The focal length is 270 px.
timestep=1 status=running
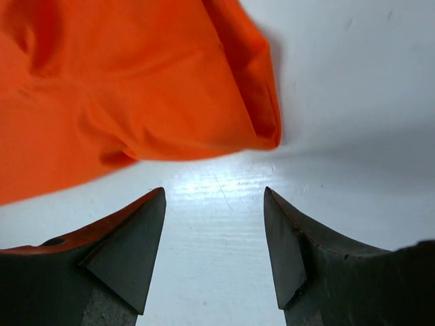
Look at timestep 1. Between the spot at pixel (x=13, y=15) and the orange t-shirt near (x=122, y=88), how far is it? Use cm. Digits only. 10.8
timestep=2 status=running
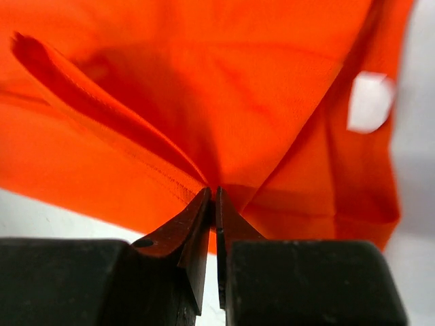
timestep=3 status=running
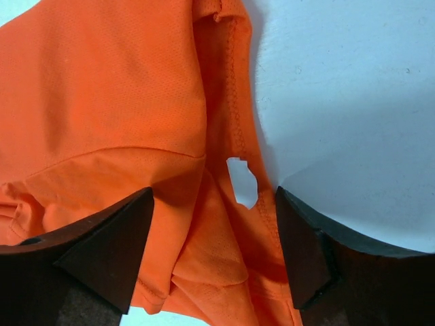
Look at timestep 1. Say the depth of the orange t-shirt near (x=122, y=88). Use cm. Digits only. 19.7
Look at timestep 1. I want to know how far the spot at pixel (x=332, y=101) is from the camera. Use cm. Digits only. 16.7
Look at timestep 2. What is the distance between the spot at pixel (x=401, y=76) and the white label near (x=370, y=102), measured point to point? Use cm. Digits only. 1.9
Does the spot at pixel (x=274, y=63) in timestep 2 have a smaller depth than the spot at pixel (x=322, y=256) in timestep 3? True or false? False
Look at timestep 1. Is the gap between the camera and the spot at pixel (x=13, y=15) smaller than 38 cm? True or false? True
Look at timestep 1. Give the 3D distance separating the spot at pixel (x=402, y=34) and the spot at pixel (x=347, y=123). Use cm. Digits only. 5.5
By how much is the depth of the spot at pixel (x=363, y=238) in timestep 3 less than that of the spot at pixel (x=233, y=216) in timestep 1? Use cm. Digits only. 13.5
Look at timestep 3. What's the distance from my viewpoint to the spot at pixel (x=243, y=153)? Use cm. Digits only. 14.2
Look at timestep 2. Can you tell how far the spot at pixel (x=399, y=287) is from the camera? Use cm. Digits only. 15.9
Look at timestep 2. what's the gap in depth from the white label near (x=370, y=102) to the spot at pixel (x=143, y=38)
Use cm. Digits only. 4.7
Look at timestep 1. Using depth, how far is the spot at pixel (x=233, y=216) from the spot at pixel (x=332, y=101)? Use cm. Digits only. 11.3
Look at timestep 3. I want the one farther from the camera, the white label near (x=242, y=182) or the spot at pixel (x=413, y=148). white label near (x=242, y=182)
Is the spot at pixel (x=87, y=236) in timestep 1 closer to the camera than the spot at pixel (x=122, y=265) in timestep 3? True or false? True
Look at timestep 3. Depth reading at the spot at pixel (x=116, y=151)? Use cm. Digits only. 15.5
